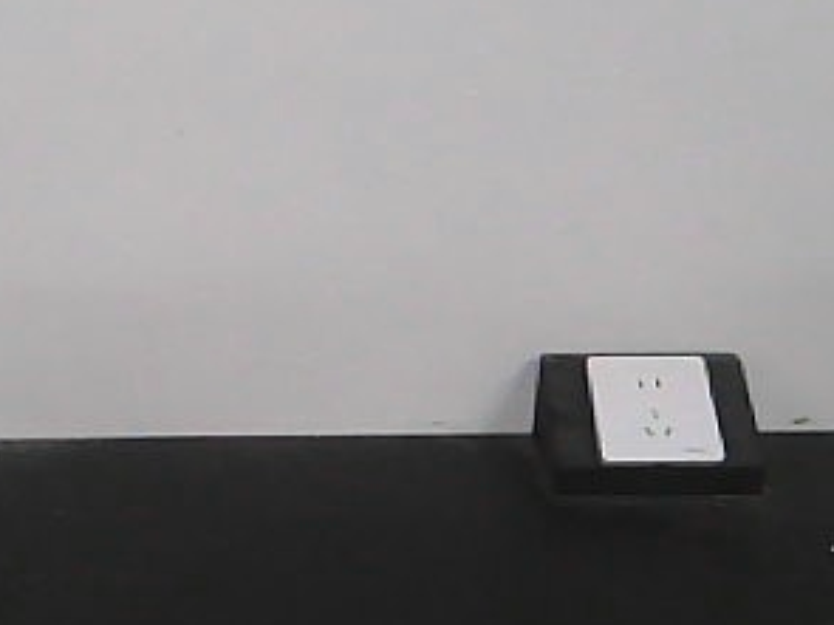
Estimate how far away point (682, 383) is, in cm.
99.6
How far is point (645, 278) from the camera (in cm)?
100.2
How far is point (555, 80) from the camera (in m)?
0.945
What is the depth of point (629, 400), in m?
0.986
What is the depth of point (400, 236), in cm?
99.4
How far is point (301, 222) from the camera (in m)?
0.986
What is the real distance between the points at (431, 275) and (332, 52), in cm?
17.8
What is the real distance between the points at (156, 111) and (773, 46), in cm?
42.1
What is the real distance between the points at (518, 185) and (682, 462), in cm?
22.4
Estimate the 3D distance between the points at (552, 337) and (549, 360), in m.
0.017
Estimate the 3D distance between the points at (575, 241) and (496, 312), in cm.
7.6
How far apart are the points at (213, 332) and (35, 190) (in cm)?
16.5
